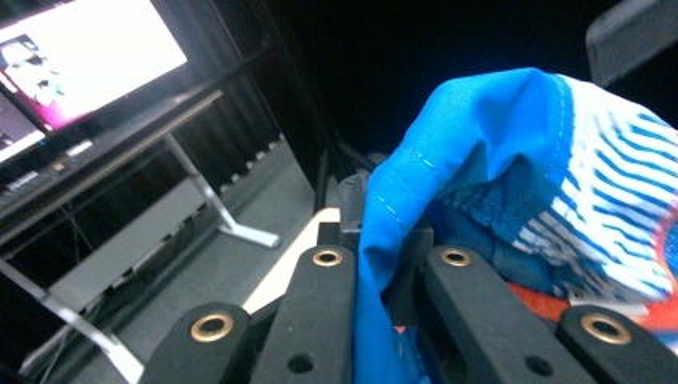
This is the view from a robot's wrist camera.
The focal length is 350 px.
<question>Is it the case that pixel (144, 82) lies farther from the camera than pixel (435, 252)? Answer yes or no.</question>
<answer>yes</answer>
<question>Along the viewing direction, how far away is pixel (82, 98)? Roughly is fine. Write numbers in words.</question>
<answer>one hundred twenty-four centimetres</answer>
<question>Of the two, pixel (566, 125) and pixel (350, 140), which one is farther back?</question>
<answer>pixel (350, 140)</answer>
<question>Which one's further back, pixel (77, 332) or pixel (323, 37)?</question>
<answer>pixel (77, 332)</answer>
<question>Quick check: how far is pixel (435, 252) from pixel (82, 98)? Roughly is fine. Write numbers in words.</question>
<answer>one hundred fifty-five centimetres</answer>
